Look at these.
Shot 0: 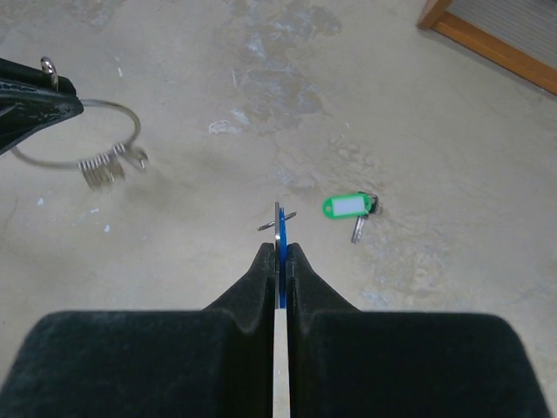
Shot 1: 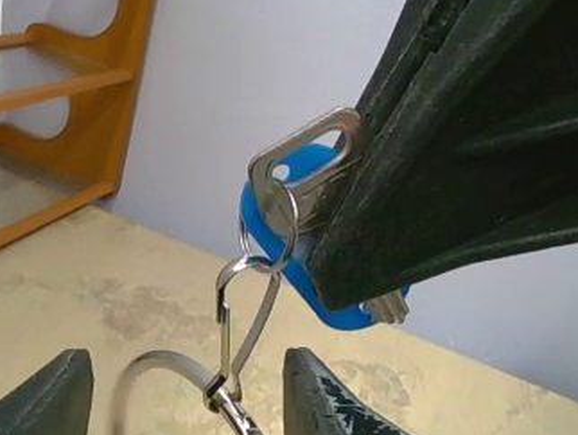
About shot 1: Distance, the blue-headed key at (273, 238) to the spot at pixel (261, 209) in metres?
About 0.007m apart.
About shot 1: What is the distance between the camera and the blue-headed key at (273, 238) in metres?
It's 0.129m away.
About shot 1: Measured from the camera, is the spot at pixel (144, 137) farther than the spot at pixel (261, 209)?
Yes.
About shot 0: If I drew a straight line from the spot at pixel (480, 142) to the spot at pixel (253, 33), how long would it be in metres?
Estimated: 0.258m.
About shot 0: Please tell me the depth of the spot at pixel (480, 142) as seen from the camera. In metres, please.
The spot at pixel (480, 142) sits about 0.349m away.
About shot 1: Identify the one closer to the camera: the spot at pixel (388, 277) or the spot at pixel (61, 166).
The nearer one is the spot at pixel (388, 277).
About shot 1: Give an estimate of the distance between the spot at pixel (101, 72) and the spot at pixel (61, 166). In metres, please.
That's roughly 0.157m.
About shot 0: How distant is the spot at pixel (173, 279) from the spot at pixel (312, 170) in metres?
It's about 0.177m.
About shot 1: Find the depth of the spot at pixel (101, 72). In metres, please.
I'd estimate 0.714m.
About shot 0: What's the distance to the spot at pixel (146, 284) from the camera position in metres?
0.340m, roughly.
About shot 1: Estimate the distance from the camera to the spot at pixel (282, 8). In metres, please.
The spot at pixel (282, 8) sits about 0.686m away.
